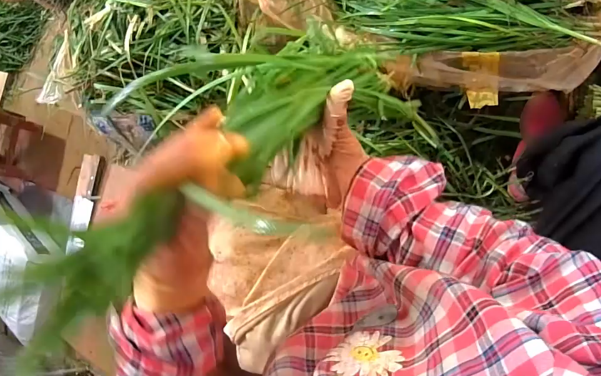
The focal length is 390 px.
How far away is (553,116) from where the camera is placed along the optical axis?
655 millimetres

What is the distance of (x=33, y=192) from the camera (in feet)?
4.155

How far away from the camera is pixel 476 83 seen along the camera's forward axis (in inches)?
20.46

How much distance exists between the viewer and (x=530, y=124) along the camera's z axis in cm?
64.5

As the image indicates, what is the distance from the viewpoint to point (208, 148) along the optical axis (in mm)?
208

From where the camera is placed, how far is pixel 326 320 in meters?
0.340

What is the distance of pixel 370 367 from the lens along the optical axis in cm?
25.6

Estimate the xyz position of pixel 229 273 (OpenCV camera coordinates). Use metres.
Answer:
(-0.085, 0.104, 0.452)

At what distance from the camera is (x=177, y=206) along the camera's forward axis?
0.691 ft

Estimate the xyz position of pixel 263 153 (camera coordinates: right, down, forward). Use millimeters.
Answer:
(-25, -23, 265)

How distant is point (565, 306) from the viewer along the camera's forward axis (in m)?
0.219

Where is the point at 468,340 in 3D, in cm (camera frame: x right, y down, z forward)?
(10.6, 10.3, 22.0)
